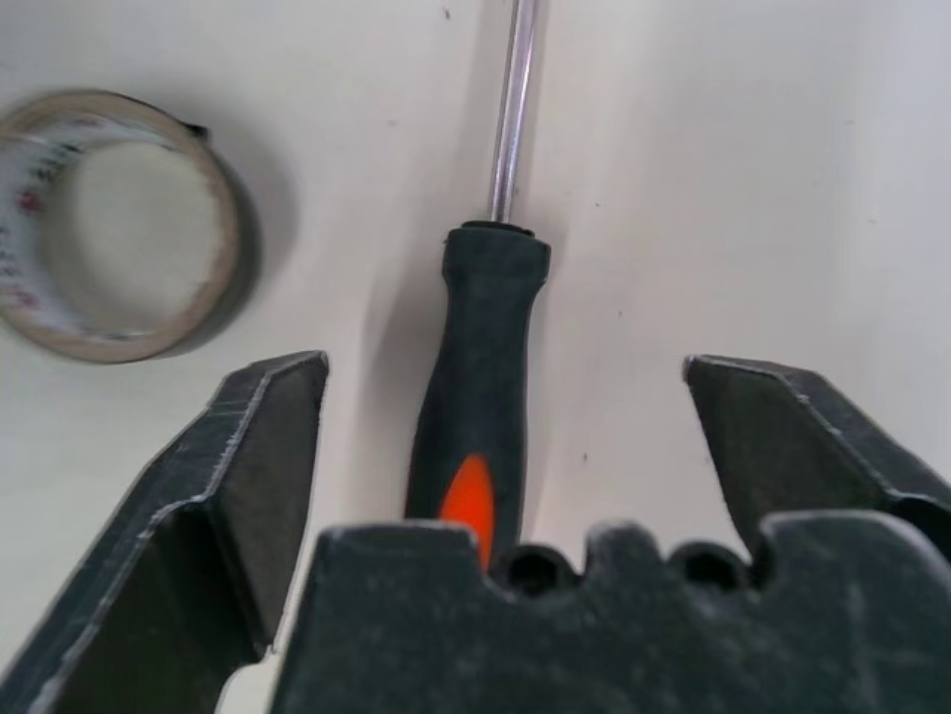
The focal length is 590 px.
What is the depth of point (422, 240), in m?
0.136
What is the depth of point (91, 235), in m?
0.130
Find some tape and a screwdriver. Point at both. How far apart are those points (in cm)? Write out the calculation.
Tape: pixel (110, 223), depth ≈ 13.0 cm
Screwdriver: pixel (476, 402), depth ≈ 11.9 cm
Offset across the image ≈ 9.0 cm
Depth offset = 13.0 − 11.9 = 1.1 cm
Distance = √(offset across the image² + depth offset²) = √(9.0² + 1.1²) = 9.1 cm
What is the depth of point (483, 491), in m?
0.116
